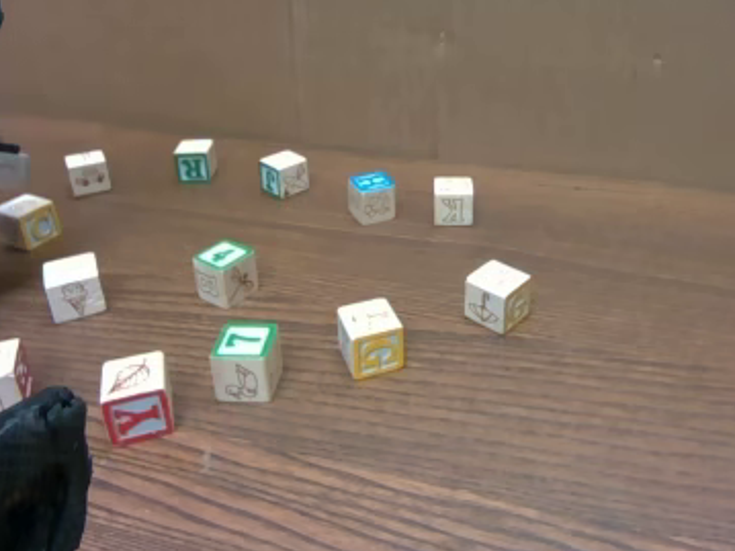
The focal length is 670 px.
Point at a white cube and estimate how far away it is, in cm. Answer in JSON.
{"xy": [74, 289], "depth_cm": 40.9}
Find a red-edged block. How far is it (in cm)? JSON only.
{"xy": [138, 418], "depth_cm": 32.2}
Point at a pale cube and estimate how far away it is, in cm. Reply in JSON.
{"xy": [246, 351], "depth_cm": 34.4}
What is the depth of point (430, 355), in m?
0.387
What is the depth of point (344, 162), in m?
0.642
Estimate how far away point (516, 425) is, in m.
0.339
